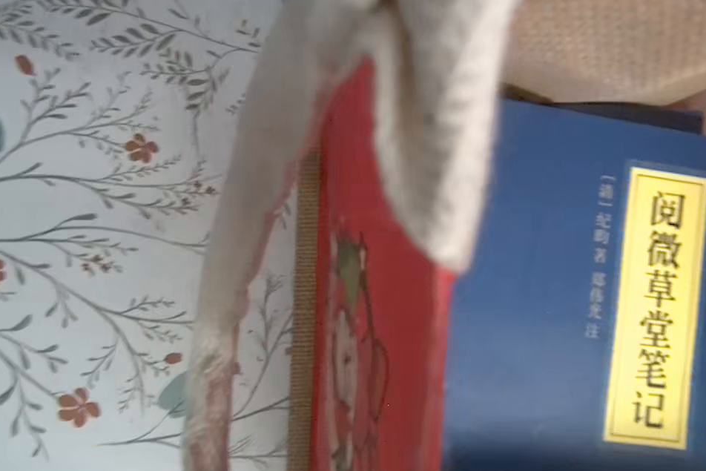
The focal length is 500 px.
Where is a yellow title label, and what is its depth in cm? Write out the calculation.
Position in the image: (668, 199)
Opposite edges: (616, 304), (698, 311)
Size in the image = √((698 − 616)² + (311 − 304)²) = 82 px
Real size ≈ 2.9 cm
Distance from the camera = focal length × real size / size in the image = 500 × 2.9 / 82 = 17.7 cm
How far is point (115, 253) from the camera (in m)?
0.255
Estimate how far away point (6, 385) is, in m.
0.245
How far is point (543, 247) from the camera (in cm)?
16.2
